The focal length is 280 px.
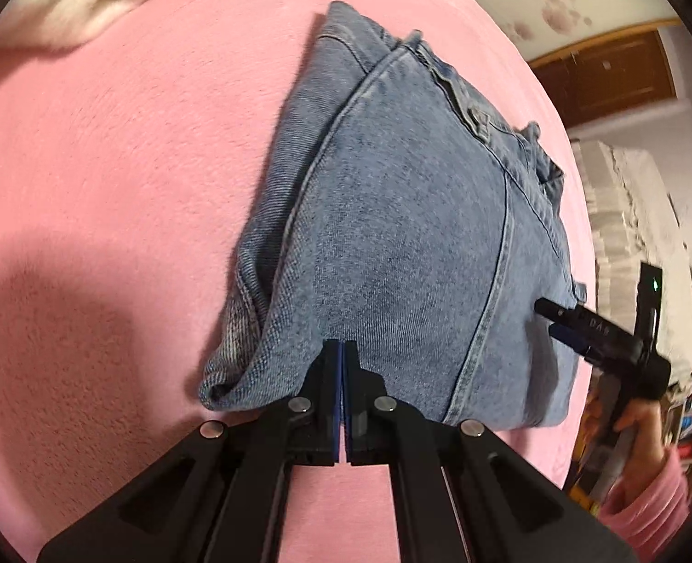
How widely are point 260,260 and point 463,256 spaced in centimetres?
11.2

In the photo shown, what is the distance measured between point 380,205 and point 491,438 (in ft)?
0.325

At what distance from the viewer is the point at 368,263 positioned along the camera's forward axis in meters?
0.117

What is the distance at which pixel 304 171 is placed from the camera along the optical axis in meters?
0.102

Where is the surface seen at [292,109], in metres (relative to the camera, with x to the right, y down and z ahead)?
(-0.022, -0.072, 0.101)

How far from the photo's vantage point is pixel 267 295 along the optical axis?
9.3cm

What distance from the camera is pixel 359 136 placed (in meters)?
0.114

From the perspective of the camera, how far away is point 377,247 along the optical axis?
119 mm

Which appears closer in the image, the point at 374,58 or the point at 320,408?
the point at 320,408

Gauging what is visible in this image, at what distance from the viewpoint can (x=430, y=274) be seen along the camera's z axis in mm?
135

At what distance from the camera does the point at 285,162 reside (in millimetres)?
100

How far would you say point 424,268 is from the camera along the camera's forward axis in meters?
0.132

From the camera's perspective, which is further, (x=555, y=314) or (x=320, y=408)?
(x=555, y=314)

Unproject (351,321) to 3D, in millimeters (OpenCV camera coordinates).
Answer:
(2, 16, 113)

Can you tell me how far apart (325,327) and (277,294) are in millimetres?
25

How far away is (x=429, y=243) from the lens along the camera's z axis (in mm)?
135

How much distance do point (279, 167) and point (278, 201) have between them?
14mm

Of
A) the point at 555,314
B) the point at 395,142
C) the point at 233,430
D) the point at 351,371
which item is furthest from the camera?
the point at 555,314

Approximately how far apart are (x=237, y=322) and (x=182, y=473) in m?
0.052

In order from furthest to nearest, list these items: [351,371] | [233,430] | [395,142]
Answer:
[395,142] → [351,371] → [233,430]

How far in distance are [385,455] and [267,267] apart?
0.227 feet

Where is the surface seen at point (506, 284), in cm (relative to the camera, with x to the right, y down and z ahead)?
(11.7, 0.3, 18.3)
